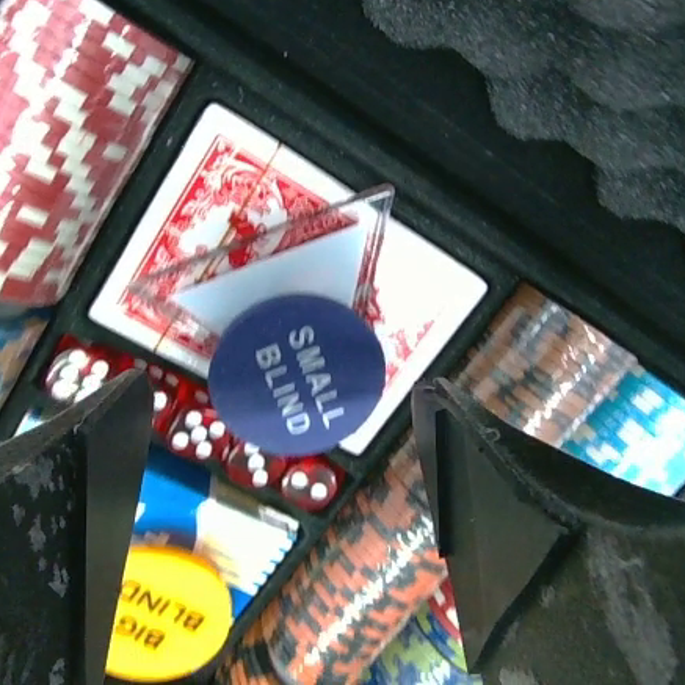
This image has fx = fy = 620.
[request] Tell me whether the orange-yellow disc is left or right of the end effector.
[1] left
[2] right
[reply] 1
